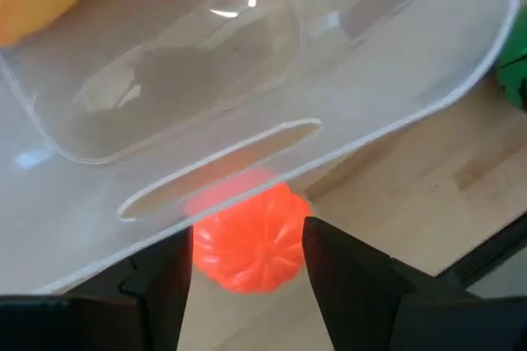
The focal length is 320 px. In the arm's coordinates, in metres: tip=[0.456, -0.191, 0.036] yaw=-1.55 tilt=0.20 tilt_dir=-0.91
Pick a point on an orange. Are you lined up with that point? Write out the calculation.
Orange: pixel (247, 243)
Going straight down, the gripper lands at: (248, 223)
Offset right in the picture ≈ -0.001 m
Offset up in the picture ≈ -0.007 m
Picture right, in the arm's axes = (cos(yaw), sin(yaw)) = (cos(-1.55), sin(-1.55)) = (0.021, -1.000)
Picture up, in the arm's axes = (-sin(yaw), cos(yaw)) = (1.000, 0.021)
Move = offset right × picture right + offset up × picture up = -0.001 × (0.021, -1.000) + (-0.007) × (1.000, 0.021) = (-0.007, 0.001) m
Goal = tip + move = (0.456, -0.191) + (-0.007, 0.001) = (0.449, -0.190) m
Distance to move = √((-0.007)² + 0.001²) = 0.007 m
Lined up (within 0.02 m)? 0.007 < 0.02, so yes
